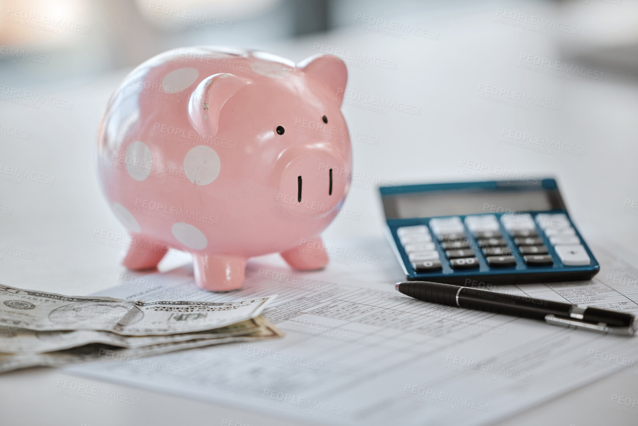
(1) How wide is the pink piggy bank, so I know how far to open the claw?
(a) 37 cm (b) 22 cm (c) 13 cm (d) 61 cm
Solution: (c)
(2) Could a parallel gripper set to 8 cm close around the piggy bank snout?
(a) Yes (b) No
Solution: (a)
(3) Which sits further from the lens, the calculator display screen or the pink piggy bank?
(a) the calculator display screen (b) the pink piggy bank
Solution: (a)
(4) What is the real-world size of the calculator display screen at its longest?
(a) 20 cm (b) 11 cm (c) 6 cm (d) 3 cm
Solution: (b)
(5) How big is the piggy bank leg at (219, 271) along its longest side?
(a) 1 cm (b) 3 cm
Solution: (b)
